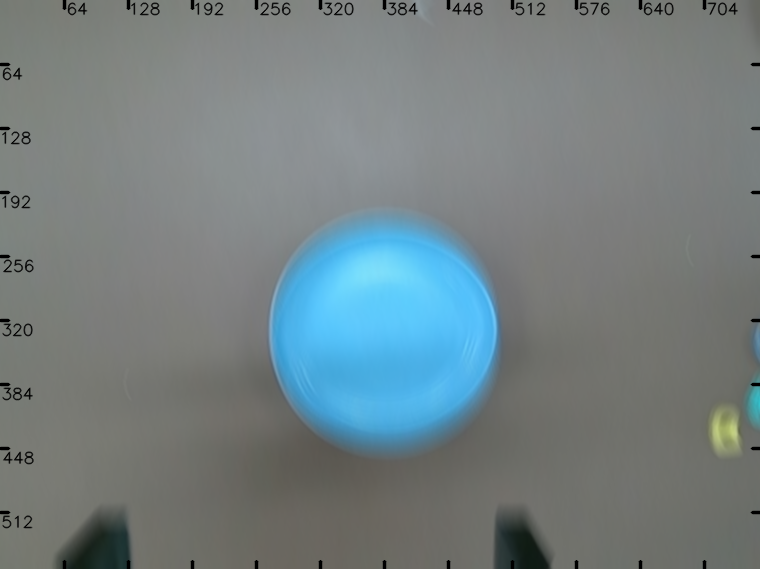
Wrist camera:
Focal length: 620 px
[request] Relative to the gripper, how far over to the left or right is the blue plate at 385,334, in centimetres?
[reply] right 3.7cm
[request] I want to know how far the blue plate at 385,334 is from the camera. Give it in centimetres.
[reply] 56.1cm
